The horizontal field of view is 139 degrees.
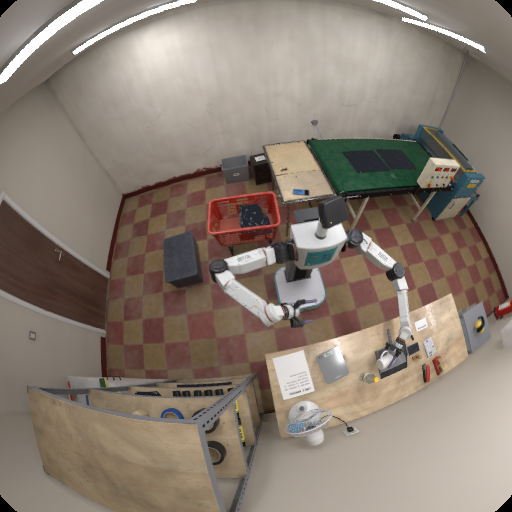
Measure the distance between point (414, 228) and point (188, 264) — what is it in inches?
127.12

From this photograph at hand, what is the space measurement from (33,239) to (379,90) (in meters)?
4.963

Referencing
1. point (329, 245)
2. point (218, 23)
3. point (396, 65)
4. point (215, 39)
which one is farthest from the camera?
point (396, 65)

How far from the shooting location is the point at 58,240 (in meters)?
1.710

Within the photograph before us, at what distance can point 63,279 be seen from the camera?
173.4cm

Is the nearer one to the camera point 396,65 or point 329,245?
point 329,245

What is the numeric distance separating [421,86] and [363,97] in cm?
126.9

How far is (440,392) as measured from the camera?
30.96 inches

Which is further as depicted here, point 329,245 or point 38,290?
point 38,290

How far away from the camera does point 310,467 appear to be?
59.5 cm

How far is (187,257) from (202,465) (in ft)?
7.103

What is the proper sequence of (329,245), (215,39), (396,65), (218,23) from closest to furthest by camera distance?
(329,245)
(218,23)
(215,39)
(396,65)

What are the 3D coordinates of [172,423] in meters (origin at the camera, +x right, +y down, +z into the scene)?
(-0.215, 0.432, 0.394)

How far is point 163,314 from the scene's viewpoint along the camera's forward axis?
236.0 cm

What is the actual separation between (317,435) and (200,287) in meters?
2.046

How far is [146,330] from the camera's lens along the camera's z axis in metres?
2.278

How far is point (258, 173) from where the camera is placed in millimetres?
2930

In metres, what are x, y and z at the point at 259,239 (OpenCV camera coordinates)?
(0.035, -0.166, 2.125)

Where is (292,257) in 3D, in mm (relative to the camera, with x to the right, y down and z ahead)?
(212, 9, 1214)

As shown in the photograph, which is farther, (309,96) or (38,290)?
(309,96)

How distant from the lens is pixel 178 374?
2.021 metres

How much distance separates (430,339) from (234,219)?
2.231m

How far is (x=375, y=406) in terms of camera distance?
1.019 metres
